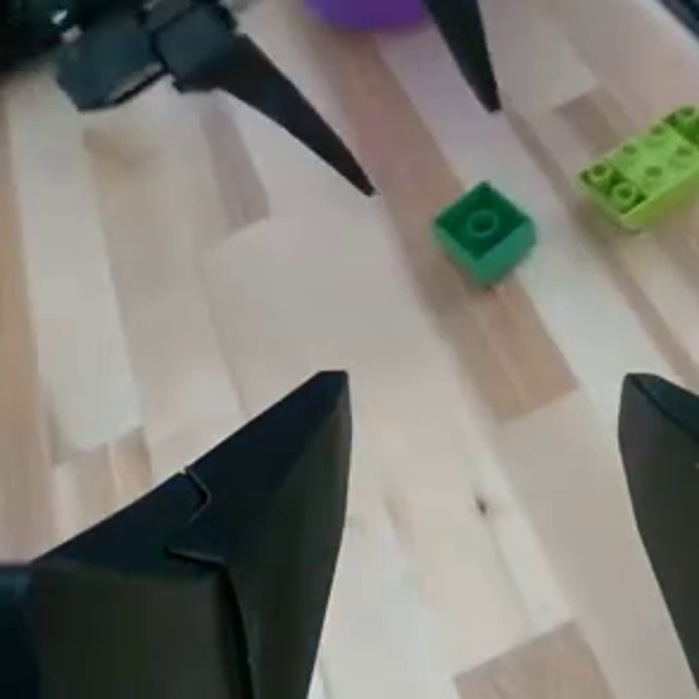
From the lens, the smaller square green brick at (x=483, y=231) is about 0.34 m away.
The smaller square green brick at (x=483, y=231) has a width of 0.04 m.
